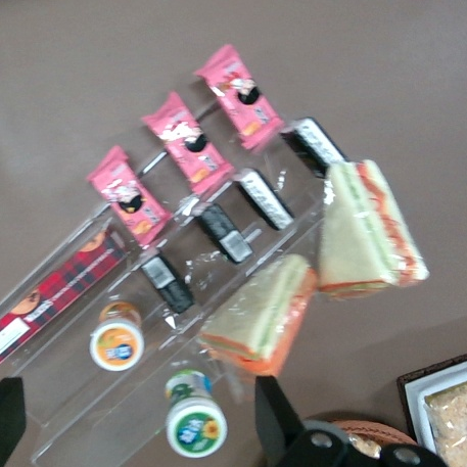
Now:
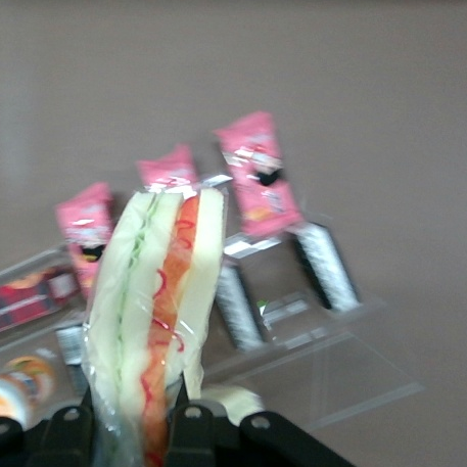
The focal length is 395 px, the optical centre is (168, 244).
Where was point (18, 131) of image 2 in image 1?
[21, 127]
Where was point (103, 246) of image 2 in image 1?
[139, 196]
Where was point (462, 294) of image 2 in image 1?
[416, 141]
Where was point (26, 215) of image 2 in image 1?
[54, 197]
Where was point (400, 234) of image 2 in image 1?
[358, 109]
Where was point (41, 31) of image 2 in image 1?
[7, 31]
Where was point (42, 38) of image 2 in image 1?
[10, 37]
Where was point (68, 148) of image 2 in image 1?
[71, 128]
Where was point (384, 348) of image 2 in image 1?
hidden
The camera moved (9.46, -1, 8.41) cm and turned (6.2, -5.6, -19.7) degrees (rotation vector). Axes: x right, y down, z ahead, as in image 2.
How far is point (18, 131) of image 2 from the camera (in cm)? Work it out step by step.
Same point in image 1: (21, 127)
Lens distortion: small
With the camera's turn undone = (21, 127) rotated by (-6.2, 5.6, 19.7) degrees = (104, 140)
Disparity in x = 104 - 18 = 86 px
Pixels from centre = 104 - 168 = -64 px
Depth = (focal length · move right - pixels from centre · move ahead) / disparity = (395 · 9.46 - (-64) · 8.41) / 86 = (3736.7 - (-538.24)) / 86 = 4274.94 / 86 = 49.7 cm
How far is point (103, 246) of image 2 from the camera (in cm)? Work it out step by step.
Same point in image 1: (139, 196)
Lens distortion: small
With the camera's turn undone = (139, 196) rotated by (-6.2, 5.6, 19.7) degrees = (187, 238)
Disparity in x = 187 - 103 = 84 px
Pixels from centre = 187 - 168 = 19 px
Depth = (focal length · move right - pixels from centre · move ahead) / disparity = (395 · 9.46 - 19 · 8.41) / 84 = (3736.7 - 159.79) / 84 = 3576.91 / 84 = 42.6 cm
